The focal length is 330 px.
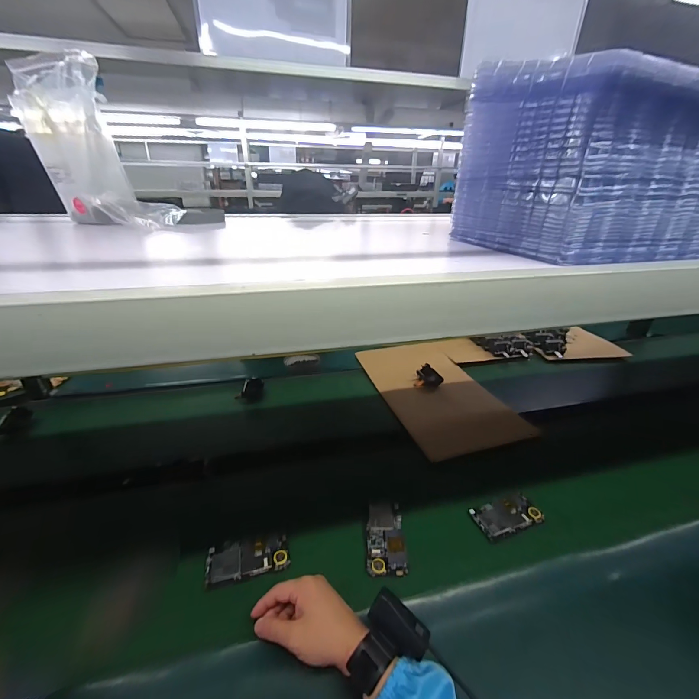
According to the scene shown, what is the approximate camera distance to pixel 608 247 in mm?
320

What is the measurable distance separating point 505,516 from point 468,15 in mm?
1072

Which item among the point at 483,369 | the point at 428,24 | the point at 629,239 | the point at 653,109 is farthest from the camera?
the point at 428,24

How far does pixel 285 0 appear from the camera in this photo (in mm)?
666

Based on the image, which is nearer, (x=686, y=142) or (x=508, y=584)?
(x=686, y=142)

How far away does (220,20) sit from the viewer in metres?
0.660

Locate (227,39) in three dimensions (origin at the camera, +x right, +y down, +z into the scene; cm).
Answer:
(-24.5, -62.5, 67.3)

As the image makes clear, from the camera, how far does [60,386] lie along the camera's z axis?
2.976 feet

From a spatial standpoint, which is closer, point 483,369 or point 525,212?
point 525,212

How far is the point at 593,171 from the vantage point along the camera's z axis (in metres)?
0.288

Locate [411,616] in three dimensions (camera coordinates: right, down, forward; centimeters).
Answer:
(7.2, 31.1, 38.9)

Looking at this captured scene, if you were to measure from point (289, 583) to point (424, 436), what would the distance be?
0.624 metres

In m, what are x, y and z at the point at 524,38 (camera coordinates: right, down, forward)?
(0.430, -0.763, 0.820)

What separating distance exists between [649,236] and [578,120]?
0.135 meters

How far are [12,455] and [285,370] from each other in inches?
25.12

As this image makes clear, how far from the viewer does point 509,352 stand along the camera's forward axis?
1116 mm

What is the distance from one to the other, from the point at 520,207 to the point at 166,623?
717 millimetres

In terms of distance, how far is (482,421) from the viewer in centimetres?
91.3

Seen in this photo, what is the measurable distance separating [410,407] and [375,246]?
579 millimetres

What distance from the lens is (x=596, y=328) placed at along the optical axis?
138.8 centimetres

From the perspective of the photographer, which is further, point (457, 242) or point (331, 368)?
point (331, 368)

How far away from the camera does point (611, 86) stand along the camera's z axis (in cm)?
26.5

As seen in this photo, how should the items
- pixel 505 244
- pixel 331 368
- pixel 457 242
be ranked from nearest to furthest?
pixel 505 244, pixel 457 242, pixel 331 368
